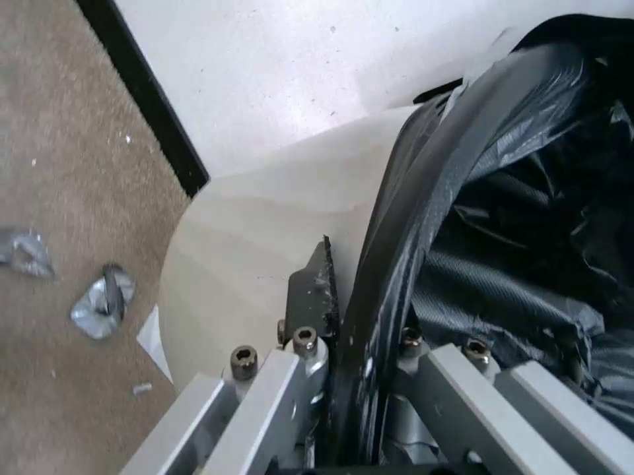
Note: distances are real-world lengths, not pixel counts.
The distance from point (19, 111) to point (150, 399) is 12.3 in.
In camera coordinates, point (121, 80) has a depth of 19.7 in.
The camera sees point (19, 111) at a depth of 14.8 in.
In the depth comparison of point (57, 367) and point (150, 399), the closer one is point (57, 367).
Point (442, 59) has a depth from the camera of 16.0 in.
